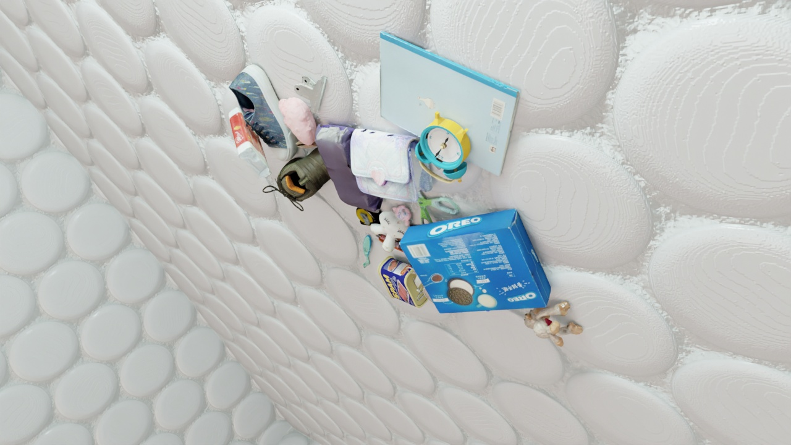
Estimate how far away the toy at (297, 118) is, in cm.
119.1
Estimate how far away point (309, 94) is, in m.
1.090
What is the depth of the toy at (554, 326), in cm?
111.4
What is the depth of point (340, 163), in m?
1.157
